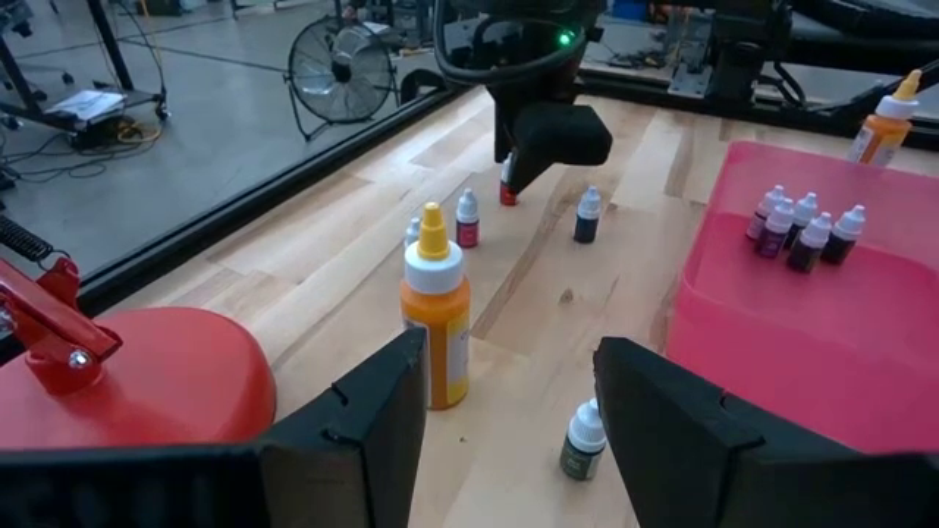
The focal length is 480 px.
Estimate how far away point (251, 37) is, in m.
2.777
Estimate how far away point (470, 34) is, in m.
0.335
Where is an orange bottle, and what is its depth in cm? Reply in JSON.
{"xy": [435, 285], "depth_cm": 22.1}
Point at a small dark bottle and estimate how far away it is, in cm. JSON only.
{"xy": [845, 232], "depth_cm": 36.9}
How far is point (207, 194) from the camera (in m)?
1.652
